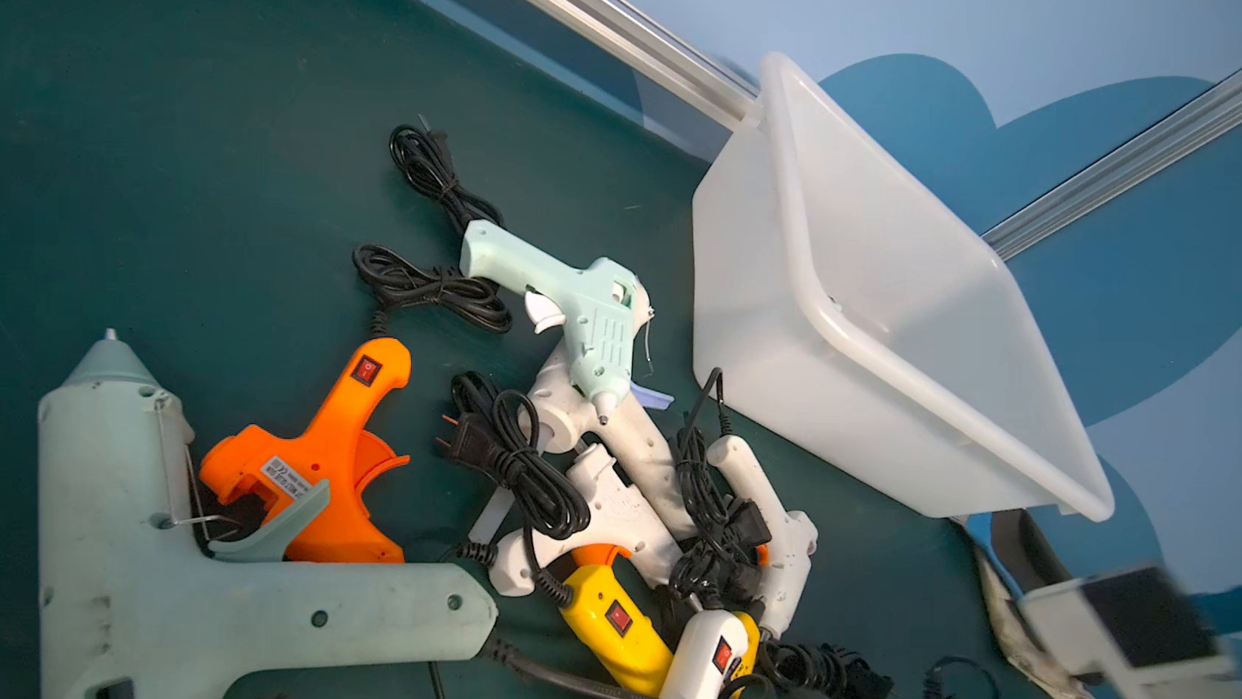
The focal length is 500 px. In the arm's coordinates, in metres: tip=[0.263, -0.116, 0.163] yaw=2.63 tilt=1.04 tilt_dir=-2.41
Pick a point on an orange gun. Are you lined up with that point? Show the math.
Orange gun: pixel (341, 454)
Spot straight below the gripper: (381, 691)
Offset right in the image ≈ -0.035 m
Offset up in the image ≈ 0.085 m
Image right, in the arm's axes = (cos(yaw), sin(yaw)) = (cos(2.63), sin(2.63)) = (-0.872, 0.490)
Image up, in the arm's axes = (-sin(yaw), cos(yaw)) = (-0.490, -0.872)
Move = offset right × image right + offset up × image up = -0.035 × (-0.872, 0.490) + 0.085 × (-0.490, -0.872) = (-0.011, -0.091) m
New position = tip + move = (0.263, -0.116) + (-0.011, -0.091) = (0.252, -0.207) m
Distance to move = √((-0.011)² + (-0.091)²) = 0.092 m
Lined up (within 0.02 m)? 0.092 ≥ 0.02, so no
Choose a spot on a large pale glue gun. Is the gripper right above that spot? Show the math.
Large pale glue gun: pixel (158, 620)
Spot straight below the gripper: (381, 691)
Offset right in the image ≈ -0.079 m
Offset up in the image ≈ 0.018 m
Image right, in the arm's axes = (cos(yaw), sin(yaw)) = (cos(2.63), sin(2.63)) = (-0.872, 0.490)
Image up, in the arm's axes = (-sin(yaw), cos(yaw)) = (-0.490, -0.872)
Move = offset right × image right + offset up × image up = -0.079 × (-0.872, 0.490) + 0.018 × (-0.490, -0.872) = (0.060, -0.054) m
New position = tip + move = (0.263, -0.116) + (0.060, -0.054) = (0.323, -0.170) m
Distance to move = √(0.060² + (-0.054)²) = 0.081 m
Lined up (within 0.02 m)? 0.081 ≥ 0.02, so no
